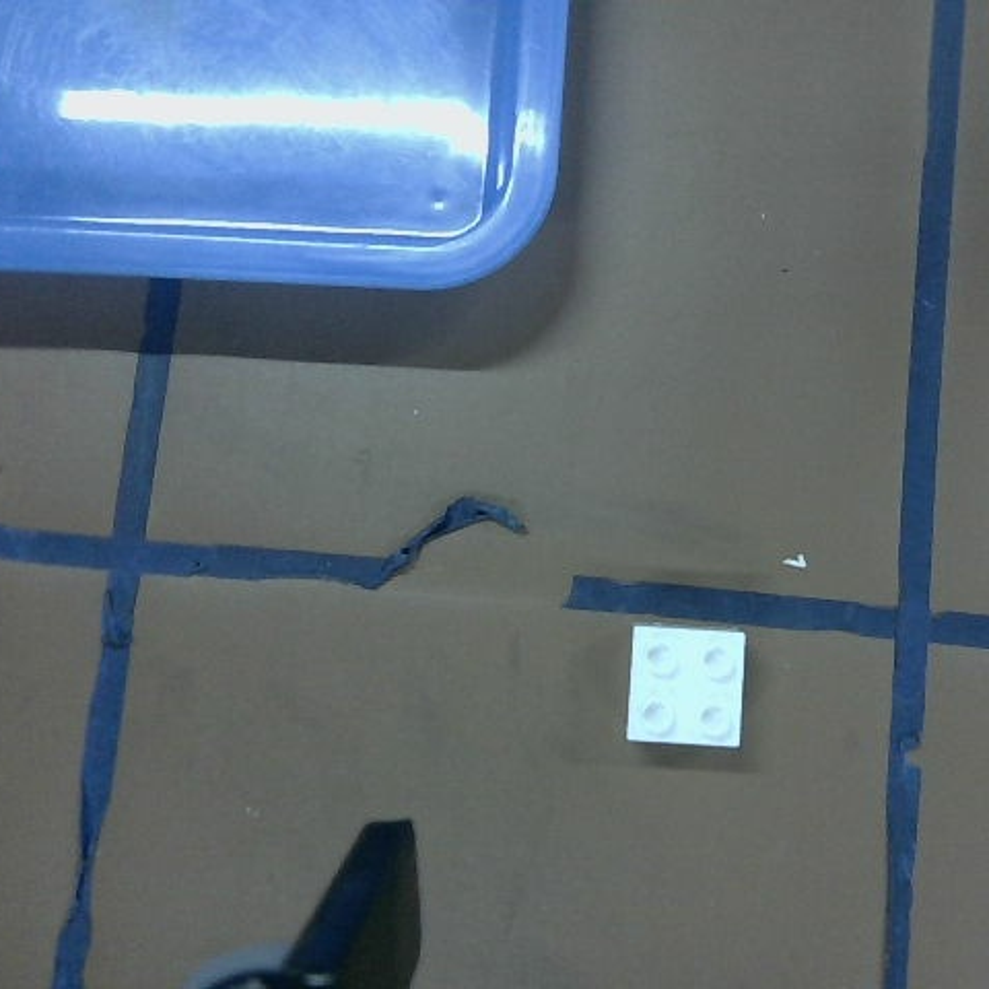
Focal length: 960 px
[INFO] side offset the blue tray at pixel <328, 143>: Left 109 millimetres
[INFO] Aim at the blue tray at pixel <328, 143> image vertical direction: Up
[INFO] range to the blue tray at pixel <328, 143>: 303 millimetres
